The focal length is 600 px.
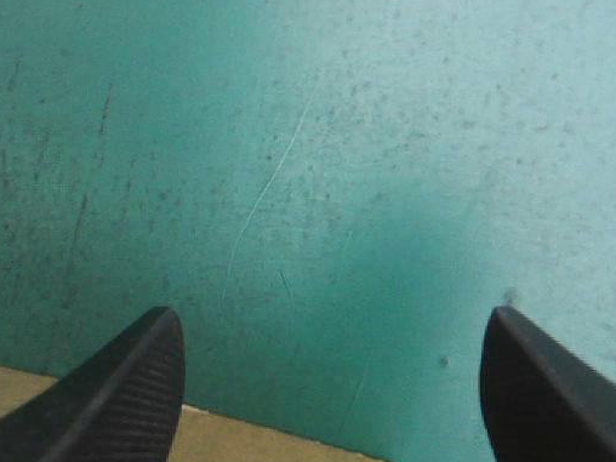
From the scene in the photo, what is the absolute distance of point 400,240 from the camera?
0.839ft

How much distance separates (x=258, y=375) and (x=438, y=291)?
0.285 feet

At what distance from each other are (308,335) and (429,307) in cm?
5.4

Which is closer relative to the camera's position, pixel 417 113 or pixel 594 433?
pixel 594 433

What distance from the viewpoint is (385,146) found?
25.4cm

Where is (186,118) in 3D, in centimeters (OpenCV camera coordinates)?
(-5.5, -5.1, 26.8)

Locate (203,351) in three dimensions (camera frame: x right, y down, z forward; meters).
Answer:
(-0.047, 0.053, 0.274)

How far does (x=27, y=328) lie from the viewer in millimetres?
287

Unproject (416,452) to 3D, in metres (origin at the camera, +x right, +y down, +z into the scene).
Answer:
(0.046, 0.094, 0.261)

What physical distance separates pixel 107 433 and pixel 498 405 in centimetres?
6.7

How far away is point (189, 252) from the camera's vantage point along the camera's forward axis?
0.892 feet

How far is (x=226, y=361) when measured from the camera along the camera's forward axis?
27.2cm

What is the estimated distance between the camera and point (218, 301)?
271 millimetres

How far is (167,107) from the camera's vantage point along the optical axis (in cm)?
26.9

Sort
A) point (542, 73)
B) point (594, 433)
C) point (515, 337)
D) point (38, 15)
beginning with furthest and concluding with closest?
point (38, 15) > point (542, 73) > point (515, 337) > point (594, 433)

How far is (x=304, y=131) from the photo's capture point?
259 mm

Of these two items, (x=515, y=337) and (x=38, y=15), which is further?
(x=38, y=15)

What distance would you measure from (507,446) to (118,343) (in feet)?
0.229

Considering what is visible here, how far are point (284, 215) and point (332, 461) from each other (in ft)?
0.343

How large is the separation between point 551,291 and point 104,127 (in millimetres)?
207

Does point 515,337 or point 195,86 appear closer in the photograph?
point 515,337

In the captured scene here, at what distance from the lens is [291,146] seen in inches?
10.26

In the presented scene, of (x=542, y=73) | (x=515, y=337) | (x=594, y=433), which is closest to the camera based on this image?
(x=594, y=433)
